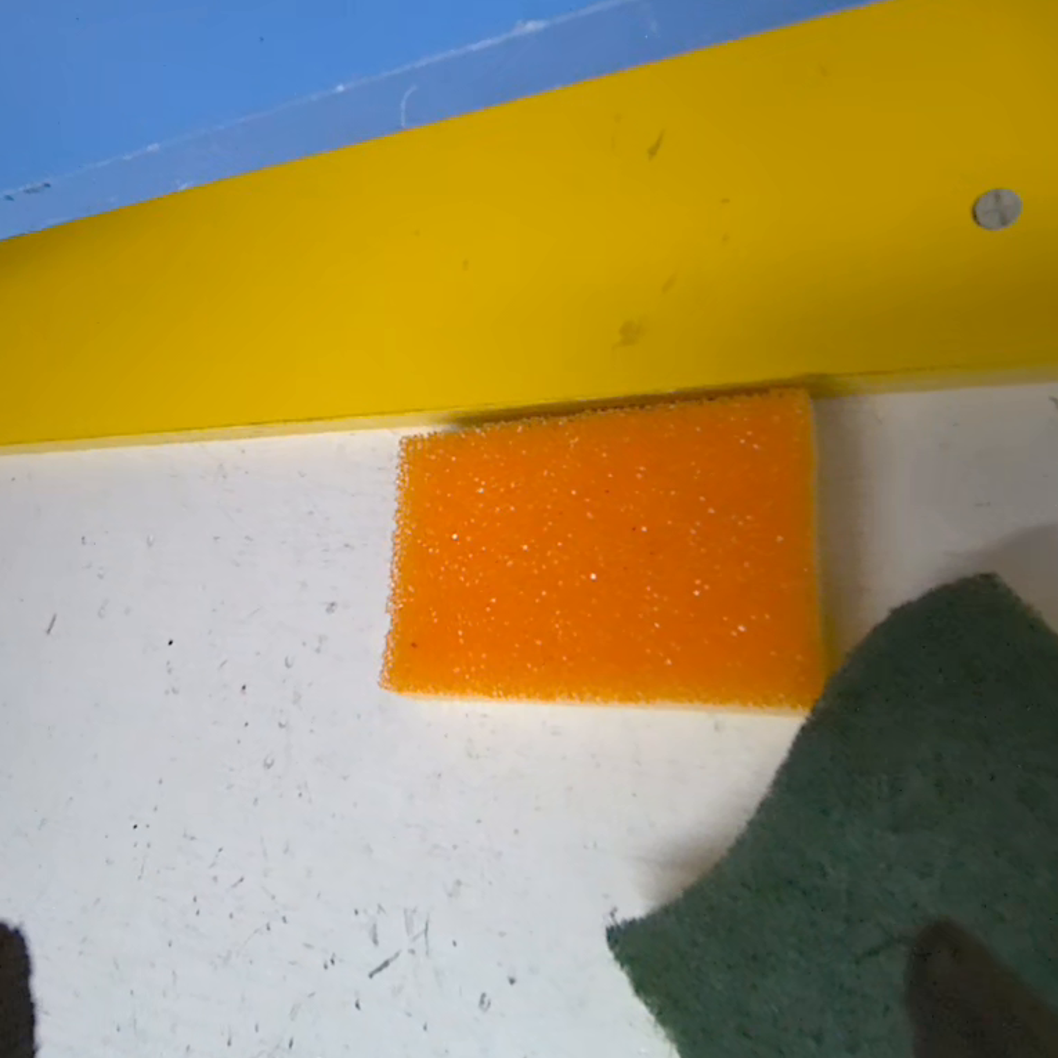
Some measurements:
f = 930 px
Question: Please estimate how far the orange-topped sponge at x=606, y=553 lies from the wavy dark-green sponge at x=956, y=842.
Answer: 3.6 inches

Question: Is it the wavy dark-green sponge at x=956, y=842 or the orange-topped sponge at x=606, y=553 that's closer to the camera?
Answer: The wavy dark-green sponge

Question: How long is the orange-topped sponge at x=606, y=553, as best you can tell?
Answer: 4.4 inches

